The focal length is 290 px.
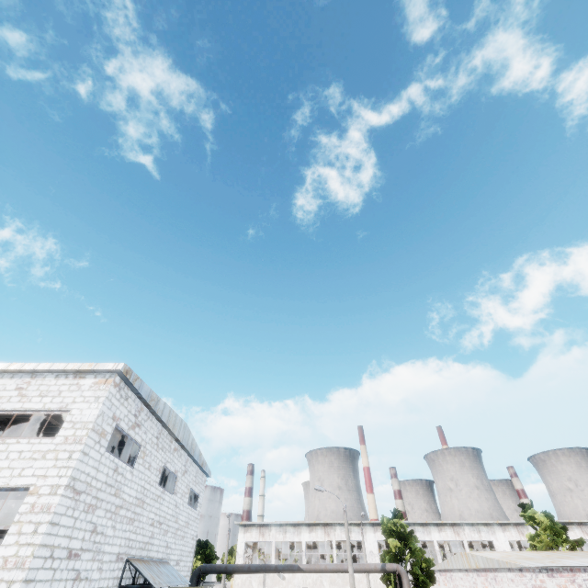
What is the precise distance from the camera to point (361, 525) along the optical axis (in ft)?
123

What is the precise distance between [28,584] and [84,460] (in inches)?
125

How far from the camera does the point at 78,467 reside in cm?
1024

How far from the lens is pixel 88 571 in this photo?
10.8 meters

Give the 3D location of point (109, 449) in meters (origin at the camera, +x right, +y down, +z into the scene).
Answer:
(-12.21, 10.32, 19.48)

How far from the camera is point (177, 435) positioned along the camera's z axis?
18.4 m

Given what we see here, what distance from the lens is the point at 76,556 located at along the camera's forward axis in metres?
10.2

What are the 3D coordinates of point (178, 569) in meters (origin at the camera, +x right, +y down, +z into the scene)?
(-7.63, 18.21, 19.45)

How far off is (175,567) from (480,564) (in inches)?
729

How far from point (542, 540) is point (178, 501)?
34070 millimetres

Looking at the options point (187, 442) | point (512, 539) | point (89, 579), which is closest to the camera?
point (89, 579)

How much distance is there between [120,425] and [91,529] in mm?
3548

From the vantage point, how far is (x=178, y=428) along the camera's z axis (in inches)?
732

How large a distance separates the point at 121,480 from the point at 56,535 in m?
3.62

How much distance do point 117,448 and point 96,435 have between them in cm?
1158

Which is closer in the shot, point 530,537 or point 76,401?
point 76,401

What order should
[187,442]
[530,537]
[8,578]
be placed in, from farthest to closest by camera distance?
[530,537] → [187,442] → [8,578]

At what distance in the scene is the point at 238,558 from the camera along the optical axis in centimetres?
3888

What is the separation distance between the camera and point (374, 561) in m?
38.8

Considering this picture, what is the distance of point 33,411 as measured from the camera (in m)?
11.4

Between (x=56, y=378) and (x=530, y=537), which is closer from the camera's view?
(x=56, y=378)

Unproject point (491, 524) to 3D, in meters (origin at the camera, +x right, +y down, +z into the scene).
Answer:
(27.99, 32.54, 41.56)

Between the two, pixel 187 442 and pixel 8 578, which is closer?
pixel 8 578
